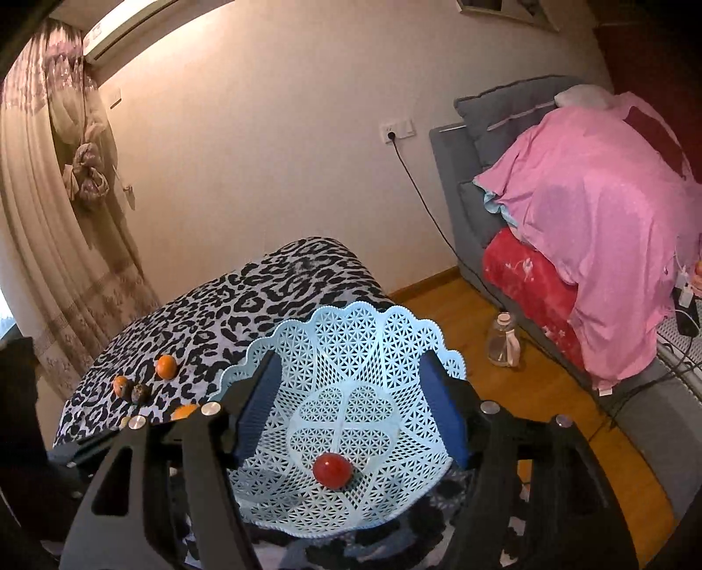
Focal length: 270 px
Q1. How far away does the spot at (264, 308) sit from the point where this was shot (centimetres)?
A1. 43.3

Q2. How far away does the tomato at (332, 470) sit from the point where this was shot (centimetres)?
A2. 15.5

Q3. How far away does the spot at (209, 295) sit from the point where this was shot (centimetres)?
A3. 57.2

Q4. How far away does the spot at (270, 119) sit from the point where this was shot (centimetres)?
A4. 104.5

